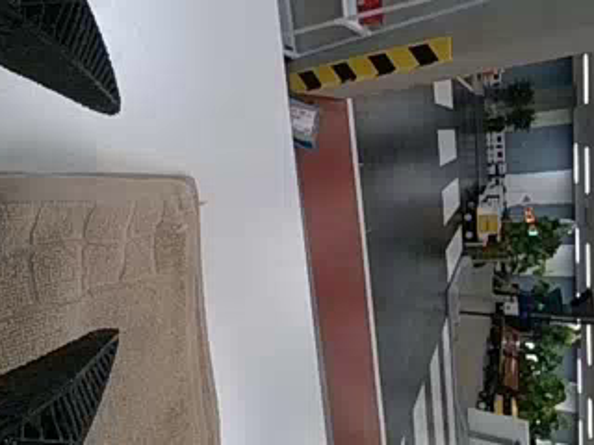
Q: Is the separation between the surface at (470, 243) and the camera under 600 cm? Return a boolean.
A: false
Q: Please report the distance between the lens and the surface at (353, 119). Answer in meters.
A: 3.025
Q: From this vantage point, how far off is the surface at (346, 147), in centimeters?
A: 287.5
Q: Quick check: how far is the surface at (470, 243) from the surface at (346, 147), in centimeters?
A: 649.3
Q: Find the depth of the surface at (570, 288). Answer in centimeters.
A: 1275.5
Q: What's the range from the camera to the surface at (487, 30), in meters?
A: 1.658
